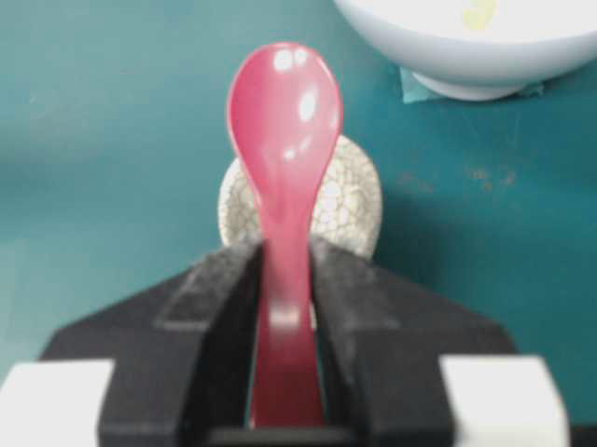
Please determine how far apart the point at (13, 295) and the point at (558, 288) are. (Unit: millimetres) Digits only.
222

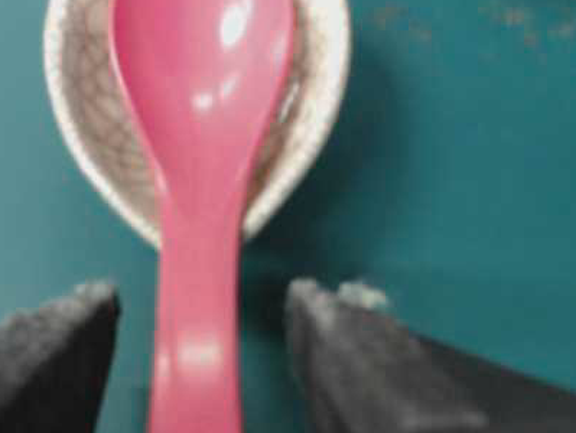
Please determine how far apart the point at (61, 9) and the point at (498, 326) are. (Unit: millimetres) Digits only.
114

